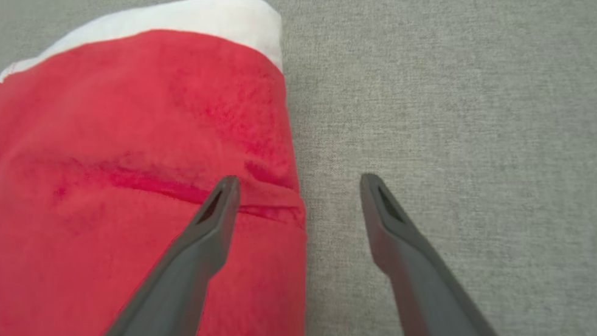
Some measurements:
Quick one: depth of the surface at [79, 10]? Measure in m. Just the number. 0.235
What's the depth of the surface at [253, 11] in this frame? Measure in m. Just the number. 0.120
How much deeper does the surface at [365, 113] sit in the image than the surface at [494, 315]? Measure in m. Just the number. 0.035
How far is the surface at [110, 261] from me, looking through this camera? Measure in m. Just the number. 0.114
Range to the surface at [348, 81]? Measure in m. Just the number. 0.166
